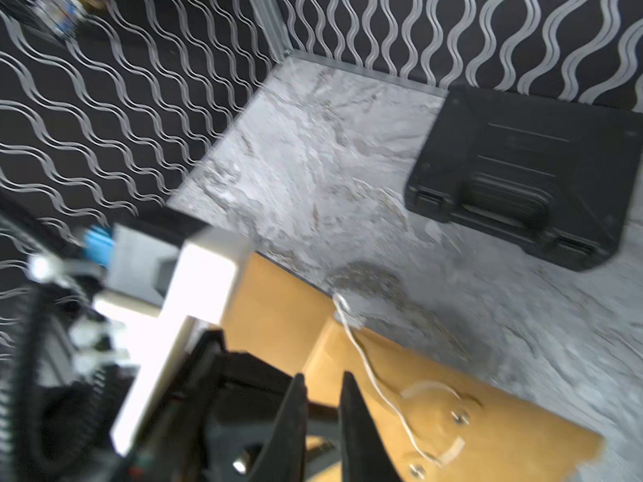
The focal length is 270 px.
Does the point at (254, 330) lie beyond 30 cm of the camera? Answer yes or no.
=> yes
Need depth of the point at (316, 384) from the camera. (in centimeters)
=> 13.5 cm
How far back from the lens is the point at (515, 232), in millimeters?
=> 336 mm
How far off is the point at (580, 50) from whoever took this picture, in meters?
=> 0.354 m
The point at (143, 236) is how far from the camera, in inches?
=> 3.9 in
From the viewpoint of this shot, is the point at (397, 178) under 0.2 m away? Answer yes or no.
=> no
